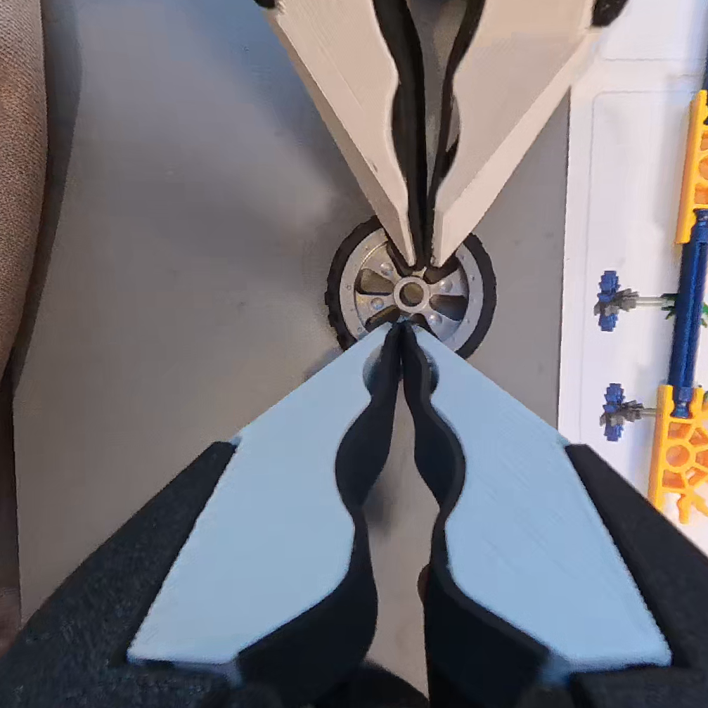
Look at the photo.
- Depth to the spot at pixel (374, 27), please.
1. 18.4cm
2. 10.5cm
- 2
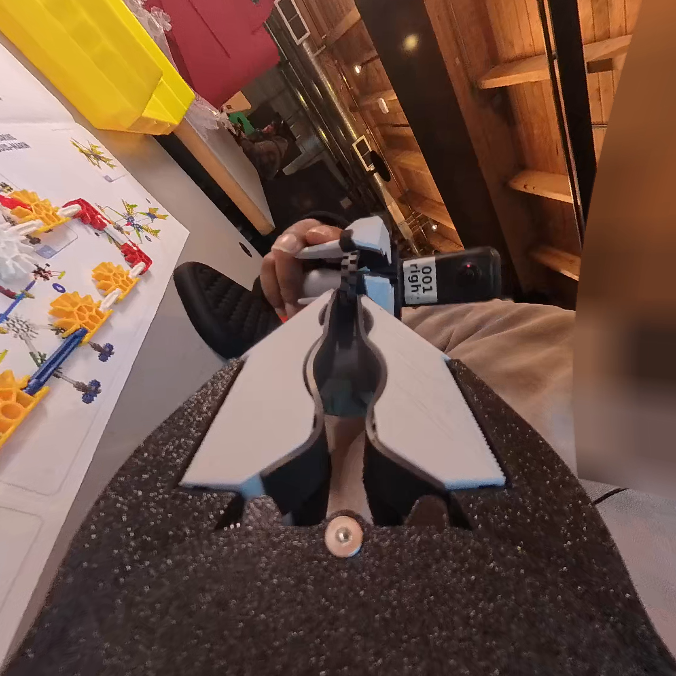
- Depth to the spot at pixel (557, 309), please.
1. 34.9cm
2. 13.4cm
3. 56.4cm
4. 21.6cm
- 1
